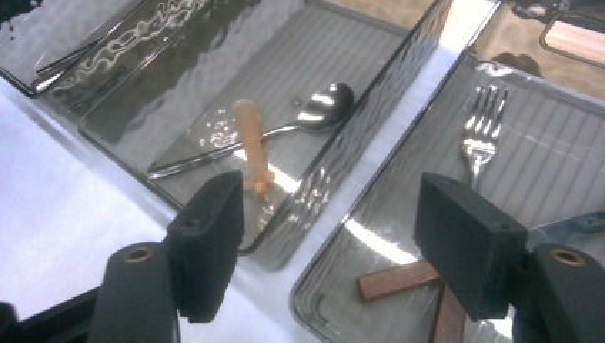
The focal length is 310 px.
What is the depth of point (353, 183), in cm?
24.1
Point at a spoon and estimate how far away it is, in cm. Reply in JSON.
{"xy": [324, 113], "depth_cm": 24.5}
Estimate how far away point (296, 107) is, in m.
0.28
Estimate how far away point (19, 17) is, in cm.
30.6
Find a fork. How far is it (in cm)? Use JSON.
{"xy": [484, 123], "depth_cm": 24.6}
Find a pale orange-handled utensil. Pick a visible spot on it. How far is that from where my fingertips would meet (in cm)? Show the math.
Where the fingertips would meet: pixel (326, 189), depth ~ 11.2 cm
Pale orange-handled utensil: pixel (261, 176), depth ~ 23.7 cm
Forward = object depth - fingertip depth = 23.7 - 11.2 = 12.5 cm
Right of the fingertips ~ -4.0 cm
Down from the fingertips ~ -0.3 cm
Total distance = sqrt(forward**2 + right**2 + down**2) = sqrt(12.5**2 + (-4.0)**2 + (-0.3)**2) = 13.1 cm
